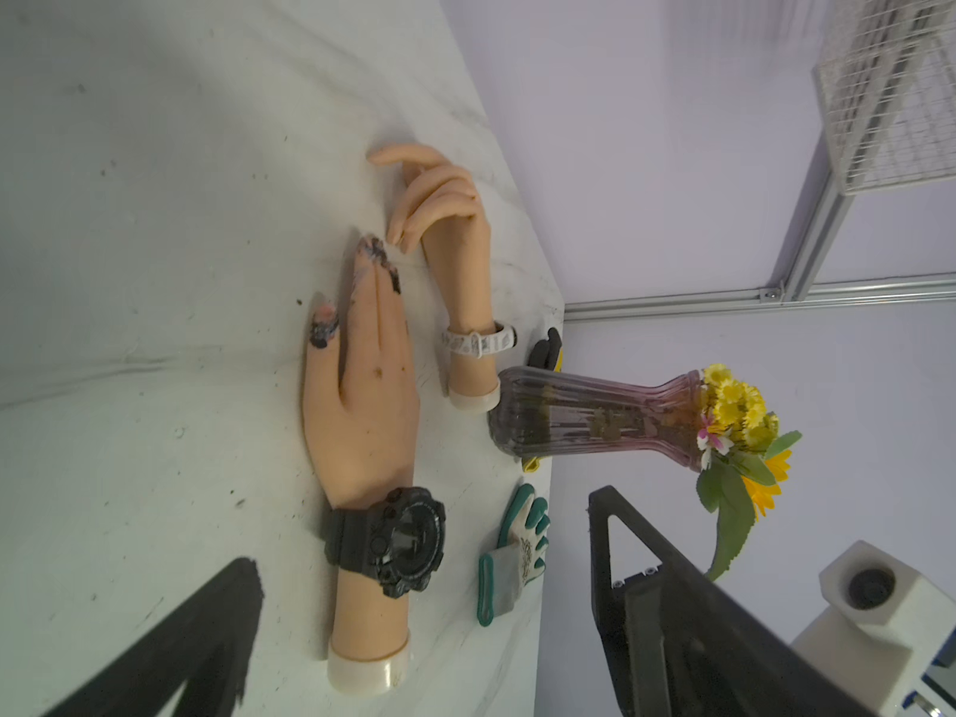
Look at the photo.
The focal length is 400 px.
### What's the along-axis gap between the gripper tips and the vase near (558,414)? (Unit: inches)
roughly 12.5 in

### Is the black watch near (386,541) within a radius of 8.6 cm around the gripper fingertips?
no

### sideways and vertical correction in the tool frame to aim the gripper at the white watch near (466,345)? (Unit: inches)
right by 0.1 in / down by 2.2 in

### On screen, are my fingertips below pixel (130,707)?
no

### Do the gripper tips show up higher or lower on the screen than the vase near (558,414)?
lower

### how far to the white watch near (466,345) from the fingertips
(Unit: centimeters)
roughly 24.2 cm

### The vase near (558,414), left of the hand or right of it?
right

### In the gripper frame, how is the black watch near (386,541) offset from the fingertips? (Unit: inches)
left by 1.6 in / down by 3.6 in / forward by 3.4 in

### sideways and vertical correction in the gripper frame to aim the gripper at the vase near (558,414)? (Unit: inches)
right by 4.3 in / down by 7.0 in

